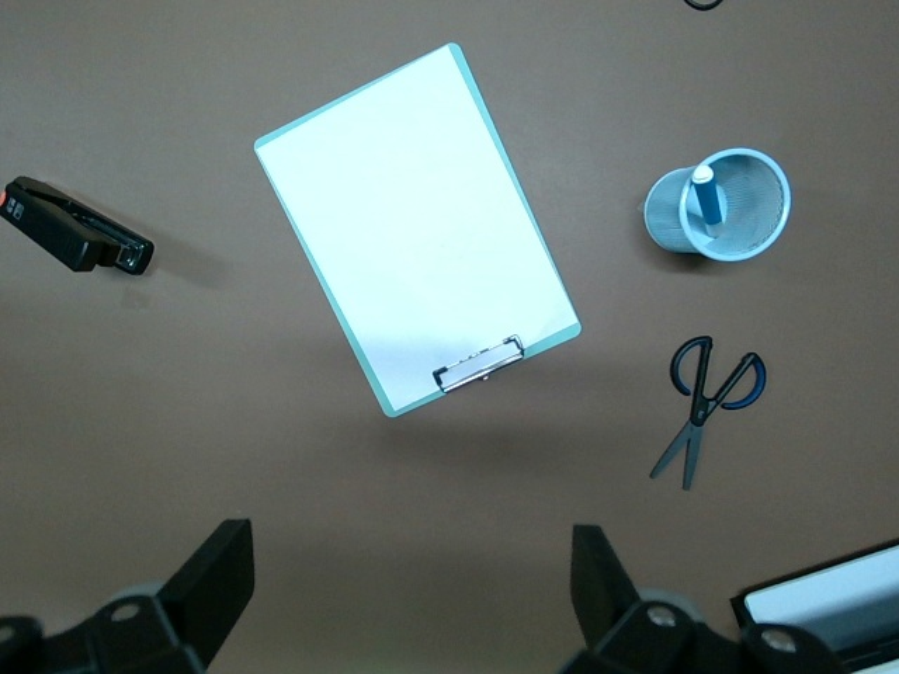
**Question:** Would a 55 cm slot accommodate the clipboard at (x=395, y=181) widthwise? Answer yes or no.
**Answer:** yes

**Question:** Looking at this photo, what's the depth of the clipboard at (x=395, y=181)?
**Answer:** 53.5 cm

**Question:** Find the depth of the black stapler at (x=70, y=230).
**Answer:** 46.8 cm

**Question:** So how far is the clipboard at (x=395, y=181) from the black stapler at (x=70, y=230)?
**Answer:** 29.0 cm

